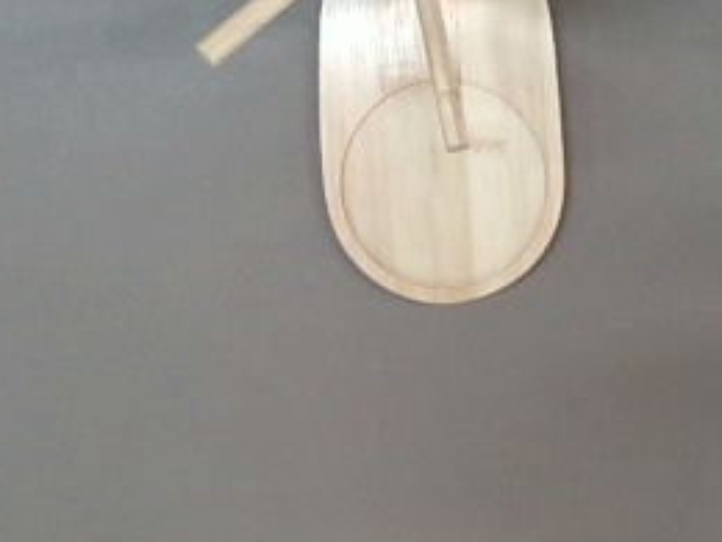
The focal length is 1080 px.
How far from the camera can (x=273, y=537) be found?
67.3 cm

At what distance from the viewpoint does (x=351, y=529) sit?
2.187ft

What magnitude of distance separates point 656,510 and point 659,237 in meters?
0.168

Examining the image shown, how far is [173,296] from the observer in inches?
25.81

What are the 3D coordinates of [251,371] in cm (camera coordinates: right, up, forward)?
(-6.4, -6.0, 65.7)

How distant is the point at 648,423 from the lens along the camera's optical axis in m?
0.635

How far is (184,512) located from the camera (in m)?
0.677

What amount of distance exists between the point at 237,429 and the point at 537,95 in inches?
10.57

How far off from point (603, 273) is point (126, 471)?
0.315 meters

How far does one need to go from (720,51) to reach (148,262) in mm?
355

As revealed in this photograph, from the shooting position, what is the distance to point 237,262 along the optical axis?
64.8 centimetres

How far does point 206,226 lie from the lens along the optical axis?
646mm

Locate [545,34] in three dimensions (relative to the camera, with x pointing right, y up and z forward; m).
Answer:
(0.104, 0.132, 0.596)

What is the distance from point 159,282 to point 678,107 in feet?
1.055

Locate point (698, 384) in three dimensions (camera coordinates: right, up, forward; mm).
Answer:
(202, -68, 628)

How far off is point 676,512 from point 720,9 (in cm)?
30.0

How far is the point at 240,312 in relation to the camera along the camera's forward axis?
653 millimetres

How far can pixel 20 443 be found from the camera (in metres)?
0.681
